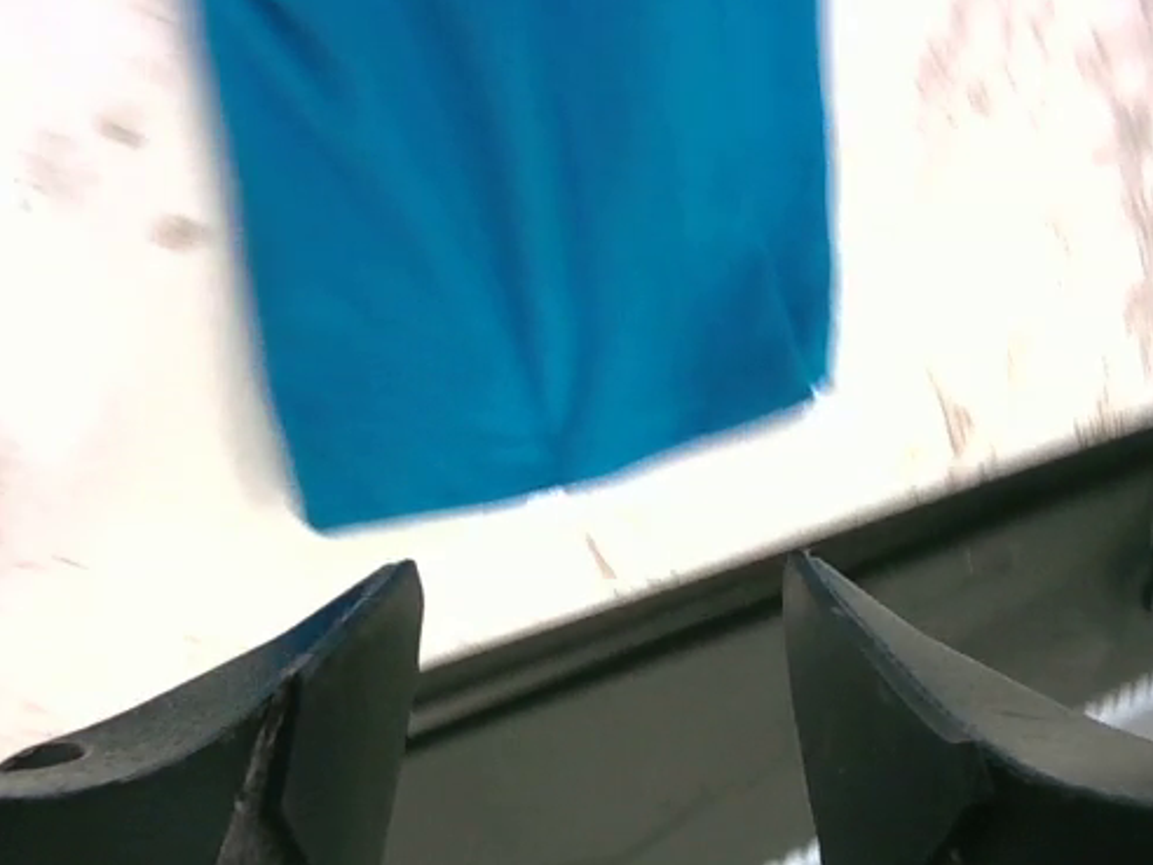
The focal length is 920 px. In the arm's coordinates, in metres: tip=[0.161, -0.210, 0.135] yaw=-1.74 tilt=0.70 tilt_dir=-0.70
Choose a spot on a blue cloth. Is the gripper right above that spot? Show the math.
Blue cloth: at (526, 127)
Where the gripper would land: (435, 425)
Error right in the image: about 0.028 m
Error up in the image: about 0.078 m
Image right, in the arm's axes = (cos(yaw), sin(yaw)) = (cos(-1.74), sin(-1.74)) = (-0.168, -0.986)
Image up, in the arm's axes = (-sin(yaw), cos(yaw)) = (0.986, -0.168)
Move = error right * image right + error up * image up = 0.028 * (-0.168, -0.986) + 0.078 * (0.986, -0.168) = (0.072, -0.041) m
New position = tip + move = (0.161, -0.210) + (0.072, -0.041) = (0.233, -0.251) m
Distance to move = sqrt(0.072^2 + (-0.041)^2) = 0.083 m
Lined up (within 0.02 m)? 0.083 >= 0.02, so no
